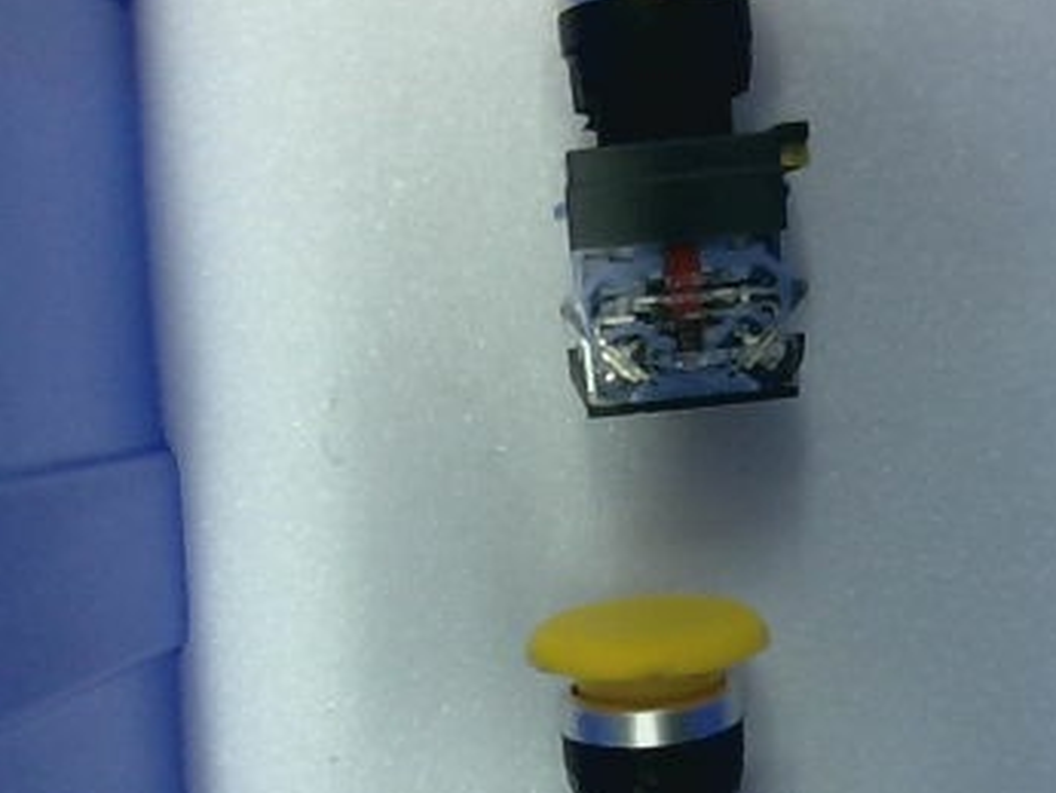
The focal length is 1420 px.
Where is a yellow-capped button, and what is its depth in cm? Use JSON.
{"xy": [644, 647], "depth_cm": 22.2}
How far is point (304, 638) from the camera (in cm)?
24.4
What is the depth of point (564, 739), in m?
0.226
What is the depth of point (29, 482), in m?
0.188
